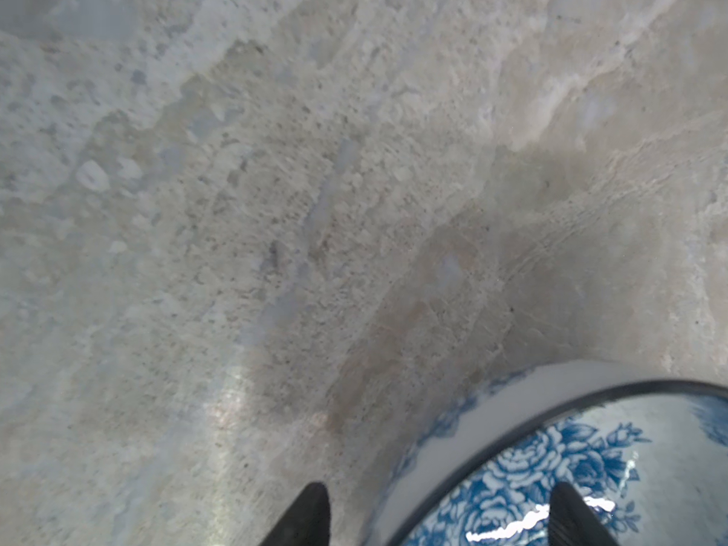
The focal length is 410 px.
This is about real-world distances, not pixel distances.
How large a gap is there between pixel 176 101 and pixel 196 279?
0.039m

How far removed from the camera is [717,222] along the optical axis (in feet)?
0.384

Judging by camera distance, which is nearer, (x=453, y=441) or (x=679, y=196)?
(x=453, y=441)

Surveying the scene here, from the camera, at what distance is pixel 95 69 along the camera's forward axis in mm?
99

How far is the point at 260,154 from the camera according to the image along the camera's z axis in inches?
4.13

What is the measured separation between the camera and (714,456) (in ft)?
0.295

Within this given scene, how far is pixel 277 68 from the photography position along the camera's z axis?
0.330 feet

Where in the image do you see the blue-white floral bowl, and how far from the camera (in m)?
(653, 496), 0.111 m

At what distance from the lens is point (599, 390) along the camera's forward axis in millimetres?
63

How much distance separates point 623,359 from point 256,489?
12.3 cm

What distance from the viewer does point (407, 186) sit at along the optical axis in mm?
108

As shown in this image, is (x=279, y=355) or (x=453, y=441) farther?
(x=279, y=355)

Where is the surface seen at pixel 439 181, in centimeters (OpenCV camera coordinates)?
(2.1, -2.3, 10.9)

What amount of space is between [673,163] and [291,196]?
11.5 cm

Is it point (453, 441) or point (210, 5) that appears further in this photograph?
point (210, 5)

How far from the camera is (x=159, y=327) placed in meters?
0.113

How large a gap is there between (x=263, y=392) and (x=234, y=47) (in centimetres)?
8.1

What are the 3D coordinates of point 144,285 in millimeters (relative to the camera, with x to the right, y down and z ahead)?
(-51, 3, 111)
